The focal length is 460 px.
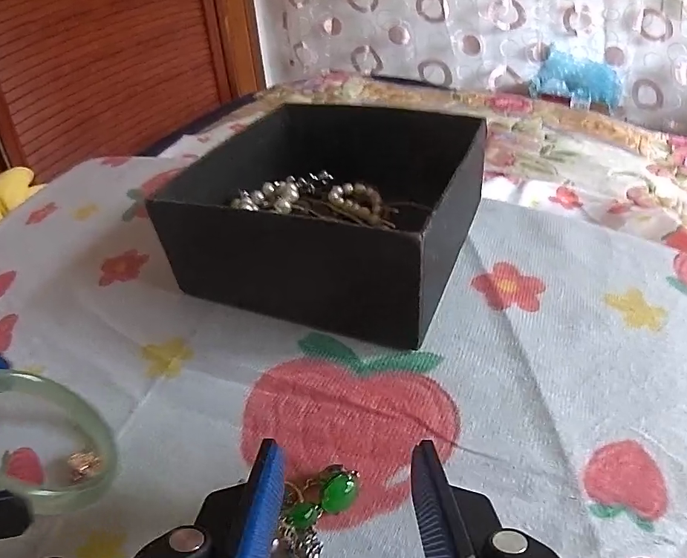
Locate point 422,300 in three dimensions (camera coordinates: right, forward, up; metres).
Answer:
(0.029, 0.165, -0.008)

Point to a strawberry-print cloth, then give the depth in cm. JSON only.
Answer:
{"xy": [572, 360], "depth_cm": 17.1}

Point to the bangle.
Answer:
[15, 377]

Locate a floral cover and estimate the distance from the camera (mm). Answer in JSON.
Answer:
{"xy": [609, 151], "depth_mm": 967}

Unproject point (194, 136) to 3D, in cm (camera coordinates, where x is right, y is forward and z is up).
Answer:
(-34.5, 100.0, 34.0)

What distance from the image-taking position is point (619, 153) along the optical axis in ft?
3.17

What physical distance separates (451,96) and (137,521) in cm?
135.3

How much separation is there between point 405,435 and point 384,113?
17.9 cm

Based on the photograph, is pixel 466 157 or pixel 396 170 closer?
pixel 466 157

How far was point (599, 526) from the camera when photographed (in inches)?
4.54

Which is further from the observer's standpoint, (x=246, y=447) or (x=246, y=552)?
(x=246, y=447)

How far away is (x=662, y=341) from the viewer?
172mm

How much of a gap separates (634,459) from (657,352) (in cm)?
6.0

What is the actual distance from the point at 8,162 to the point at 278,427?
92.9 cm

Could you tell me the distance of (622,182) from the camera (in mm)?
857

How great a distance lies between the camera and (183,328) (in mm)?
208

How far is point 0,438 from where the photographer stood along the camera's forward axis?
16.3 centimetres

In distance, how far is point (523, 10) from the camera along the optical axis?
1.58m

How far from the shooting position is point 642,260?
0.714 ft
